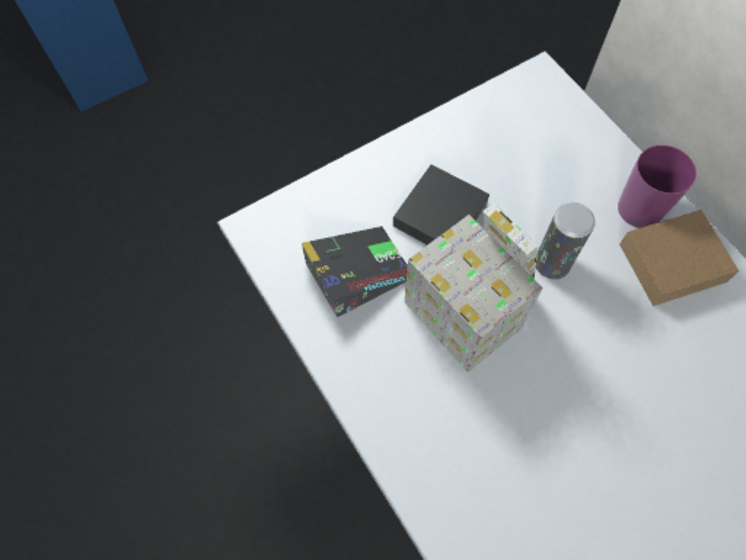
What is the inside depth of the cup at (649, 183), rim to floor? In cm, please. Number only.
10.4
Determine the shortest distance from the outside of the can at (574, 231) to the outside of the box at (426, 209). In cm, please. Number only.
10.3
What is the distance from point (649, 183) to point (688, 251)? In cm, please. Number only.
13.0
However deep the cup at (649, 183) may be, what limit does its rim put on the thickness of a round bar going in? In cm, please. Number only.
7.8
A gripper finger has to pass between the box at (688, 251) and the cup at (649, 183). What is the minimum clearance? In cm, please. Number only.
0.8
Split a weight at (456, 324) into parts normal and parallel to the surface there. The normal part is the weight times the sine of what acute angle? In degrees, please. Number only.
1
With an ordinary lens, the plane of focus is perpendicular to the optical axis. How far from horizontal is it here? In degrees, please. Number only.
25
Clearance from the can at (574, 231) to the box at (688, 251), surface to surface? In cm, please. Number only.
8.2
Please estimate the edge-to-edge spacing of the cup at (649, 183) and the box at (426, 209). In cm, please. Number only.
19.5
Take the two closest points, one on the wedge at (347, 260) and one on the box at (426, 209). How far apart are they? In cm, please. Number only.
1.3
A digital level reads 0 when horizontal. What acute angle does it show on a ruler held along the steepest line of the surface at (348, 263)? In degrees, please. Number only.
27
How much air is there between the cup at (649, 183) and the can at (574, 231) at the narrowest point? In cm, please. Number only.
10.5
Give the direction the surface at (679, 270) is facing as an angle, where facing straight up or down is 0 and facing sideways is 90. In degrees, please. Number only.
0
